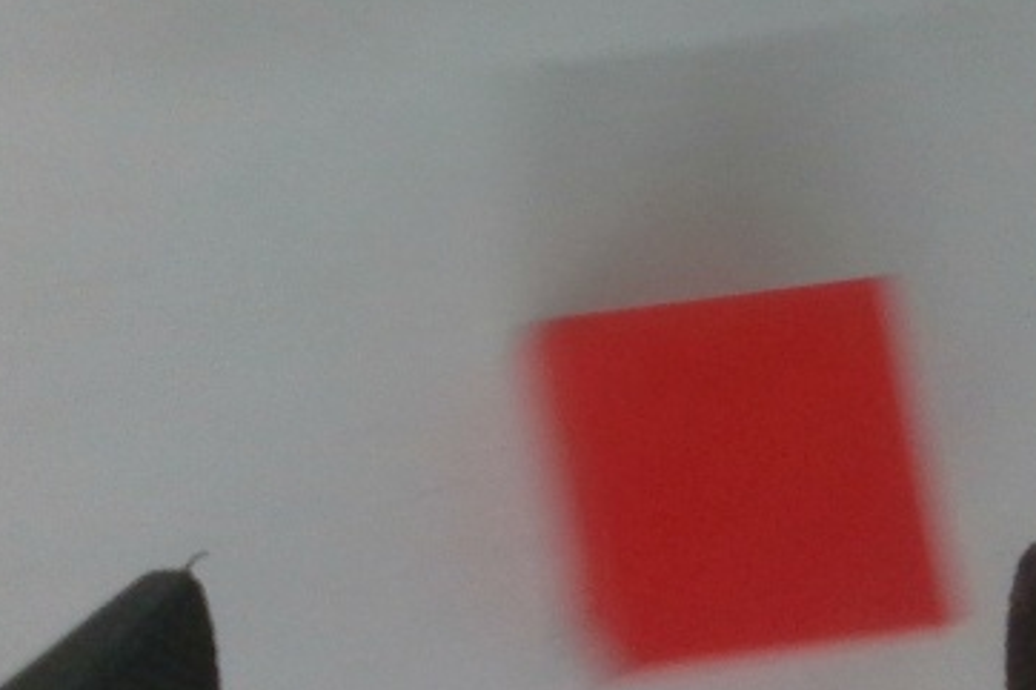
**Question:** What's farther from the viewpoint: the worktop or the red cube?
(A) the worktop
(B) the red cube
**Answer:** (A)

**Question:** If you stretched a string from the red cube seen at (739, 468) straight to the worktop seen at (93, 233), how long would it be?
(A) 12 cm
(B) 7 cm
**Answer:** (A)

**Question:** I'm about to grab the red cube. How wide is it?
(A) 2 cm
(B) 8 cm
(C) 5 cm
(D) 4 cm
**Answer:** (C)

